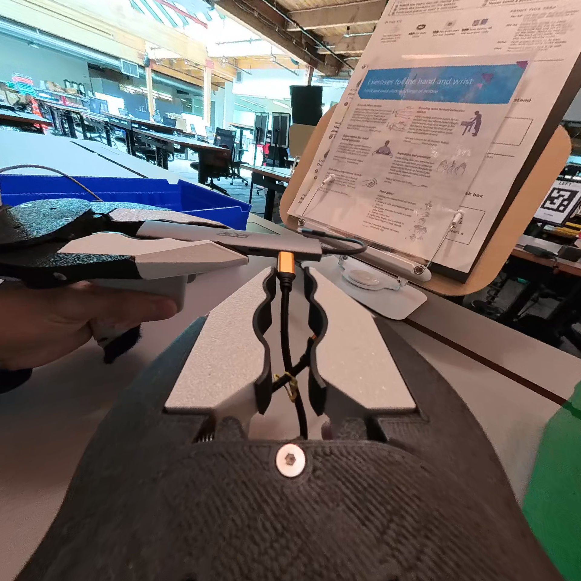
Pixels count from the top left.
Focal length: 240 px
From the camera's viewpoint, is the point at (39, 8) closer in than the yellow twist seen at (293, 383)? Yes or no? no
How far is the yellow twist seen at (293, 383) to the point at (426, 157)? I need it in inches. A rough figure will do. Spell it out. fifteen inches
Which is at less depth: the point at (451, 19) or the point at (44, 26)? the point at (451, 19)
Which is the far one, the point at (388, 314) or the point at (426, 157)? the point at (388, 314)
